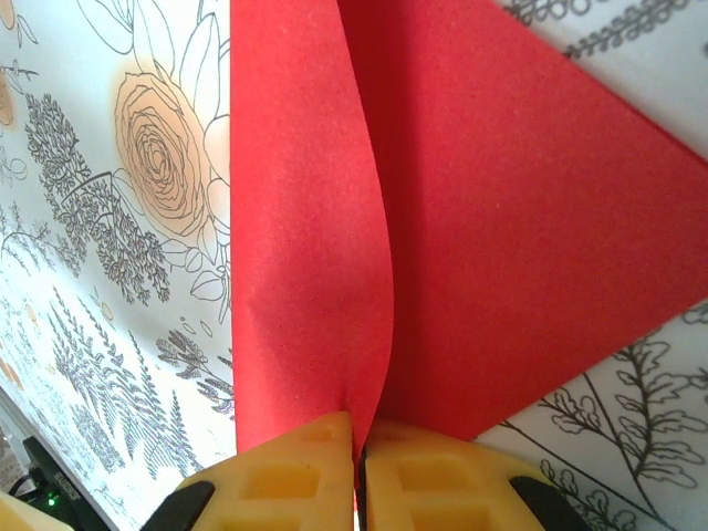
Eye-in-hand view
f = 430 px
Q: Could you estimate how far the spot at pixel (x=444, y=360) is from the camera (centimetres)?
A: 6.9 cm.
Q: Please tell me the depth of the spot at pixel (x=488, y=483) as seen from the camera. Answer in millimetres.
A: 61 mm.
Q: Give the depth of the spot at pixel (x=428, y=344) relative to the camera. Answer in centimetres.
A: 6.9 cm.
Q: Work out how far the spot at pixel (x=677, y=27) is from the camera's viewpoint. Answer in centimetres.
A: 4.0 cm.
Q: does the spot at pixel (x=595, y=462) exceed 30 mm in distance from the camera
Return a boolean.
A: True
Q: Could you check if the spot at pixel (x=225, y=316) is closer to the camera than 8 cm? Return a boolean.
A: False
